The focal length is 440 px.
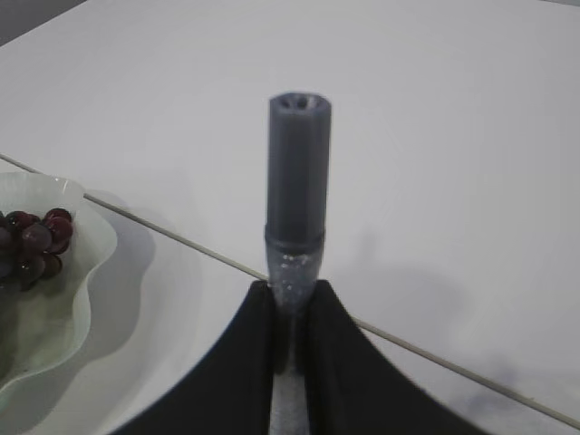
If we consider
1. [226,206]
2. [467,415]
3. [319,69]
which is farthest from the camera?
[319,69]

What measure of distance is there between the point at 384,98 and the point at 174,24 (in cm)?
34.5

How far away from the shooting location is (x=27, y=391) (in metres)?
0.294

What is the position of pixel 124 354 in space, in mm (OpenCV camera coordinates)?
(-115, 106, 307)

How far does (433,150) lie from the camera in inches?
16.79

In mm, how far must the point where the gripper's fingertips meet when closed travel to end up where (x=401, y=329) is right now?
208

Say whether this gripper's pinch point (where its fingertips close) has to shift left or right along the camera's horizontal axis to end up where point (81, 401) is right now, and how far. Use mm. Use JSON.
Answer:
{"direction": "left", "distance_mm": 134}

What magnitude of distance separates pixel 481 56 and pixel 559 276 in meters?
0.311

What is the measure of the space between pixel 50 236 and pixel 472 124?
0.388m

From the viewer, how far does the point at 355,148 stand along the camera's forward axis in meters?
0.437

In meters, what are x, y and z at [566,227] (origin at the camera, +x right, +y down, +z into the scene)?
(0.216, 0.022, 0.353)

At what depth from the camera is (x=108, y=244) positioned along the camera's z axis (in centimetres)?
31.3

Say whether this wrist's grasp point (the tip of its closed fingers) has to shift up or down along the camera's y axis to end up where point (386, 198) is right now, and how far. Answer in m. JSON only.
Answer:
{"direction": "up", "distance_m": 0.026}

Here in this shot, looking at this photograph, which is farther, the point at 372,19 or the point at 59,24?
the point at 59,24

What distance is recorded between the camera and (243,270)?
0.347 meters

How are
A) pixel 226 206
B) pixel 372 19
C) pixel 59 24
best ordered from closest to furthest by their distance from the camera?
pixel 226 206 → pixel 372 19 → pixel 59 24

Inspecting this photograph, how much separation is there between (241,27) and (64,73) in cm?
24.0

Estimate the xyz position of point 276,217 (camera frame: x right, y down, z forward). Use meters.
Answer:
(-0.003, 0.004, 0.092)

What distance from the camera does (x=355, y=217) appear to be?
1.231 feet

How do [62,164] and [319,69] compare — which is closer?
[62,164]

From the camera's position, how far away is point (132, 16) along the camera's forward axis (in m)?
0.675

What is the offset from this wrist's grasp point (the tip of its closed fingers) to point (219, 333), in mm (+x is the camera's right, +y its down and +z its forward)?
(-49, 68, 191)

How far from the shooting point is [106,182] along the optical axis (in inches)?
16.79

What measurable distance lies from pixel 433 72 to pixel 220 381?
1.678 feet

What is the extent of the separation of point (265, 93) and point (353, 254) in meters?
0.245

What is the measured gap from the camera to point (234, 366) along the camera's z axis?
7.8 cm

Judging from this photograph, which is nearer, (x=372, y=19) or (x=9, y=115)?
(x=9, y=115)
